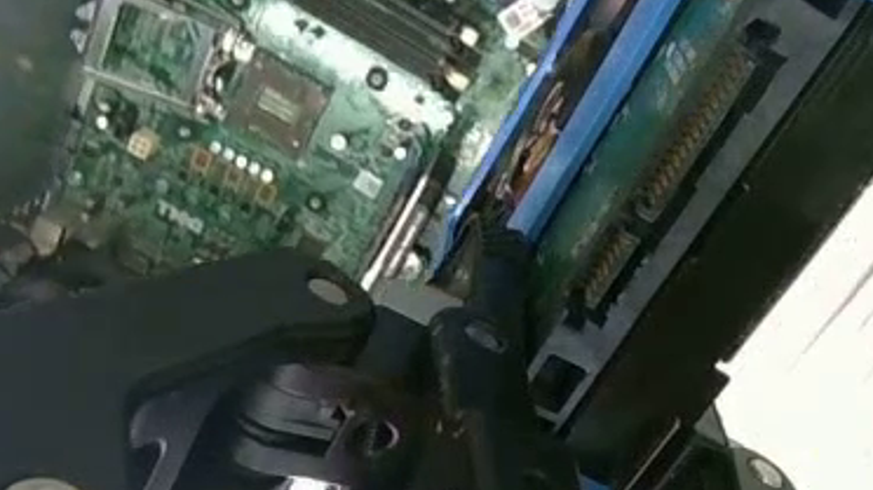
Set the gripper width for the square chip at (x=275, y=104): how wide is it, in centimeters? Just the number.

4.4

What depth does the camera see the square chip at (x=275, y=104) at, in centimeters? Just the number.

46.6

